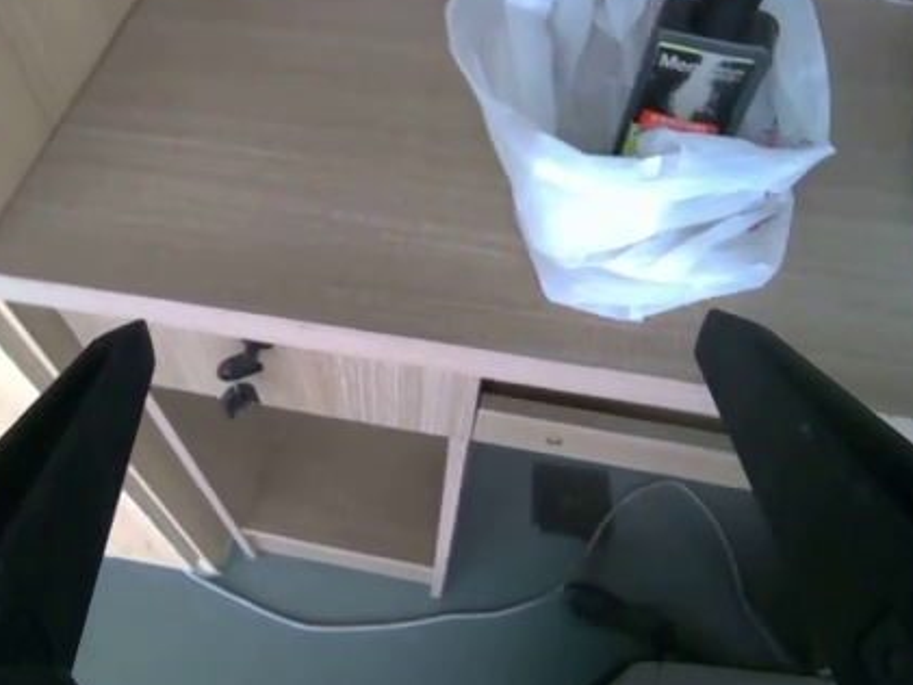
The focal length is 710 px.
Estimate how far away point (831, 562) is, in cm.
9.3
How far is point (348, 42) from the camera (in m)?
0.505
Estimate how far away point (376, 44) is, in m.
0.505
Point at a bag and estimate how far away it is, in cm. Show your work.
Position in the image: (656, 228)
Edges: (493, 144), (829, 144)
Apparent size = 829 - 493 = 336 px
Physical size ≈ 16.7 cm
Distance from the camera = focal length × physical size / apparent size = 710 × 16.7 / 336 = 35.3 cm
